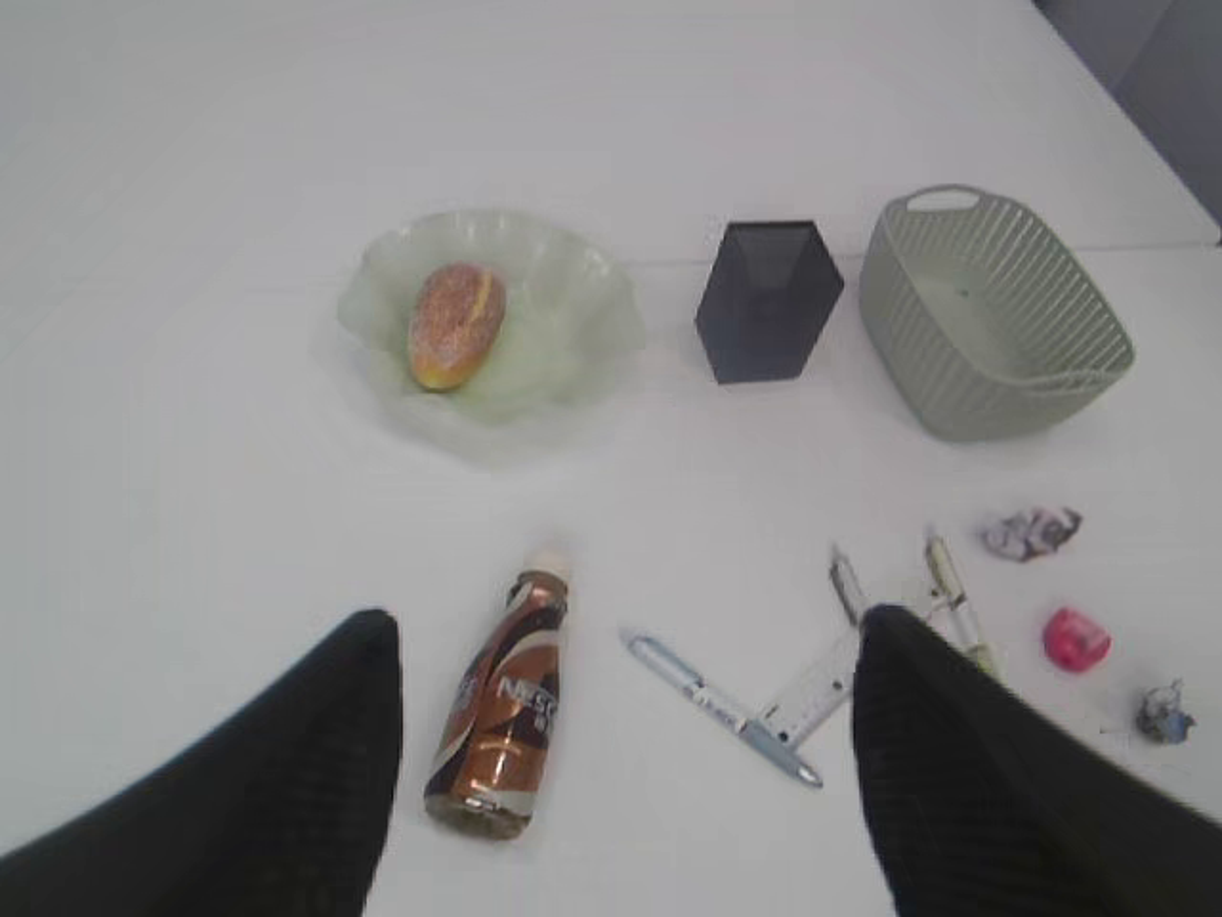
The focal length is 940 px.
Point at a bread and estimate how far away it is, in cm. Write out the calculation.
Pixel: (461, 306)
Edge pixels: (433, 389), (474, 265)
Size in pixels = √((474 - 433)² + (389 - 265)²) = 131 px
Real size ≈ 9.8 cm
Depth = focal length · real size / size in pixels = 940 · 9.8 / 131 = 70.3 cm
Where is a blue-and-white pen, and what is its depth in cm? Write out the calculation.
Pixel: (646, 648)
Edge pixels: (623, 631), (821, 784)
Size in pixels = √((821 - 623)² + (784 - 631)²) = 250 px
Real size ≈ 14.8 cm
Depth = focal length · real size / size in pixels = 940 · 14.8 / 250 = 55.6 cm
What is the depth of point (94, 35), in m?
0.880
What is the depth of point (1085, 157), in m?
1.013
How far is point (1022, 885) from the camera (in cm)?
7.6
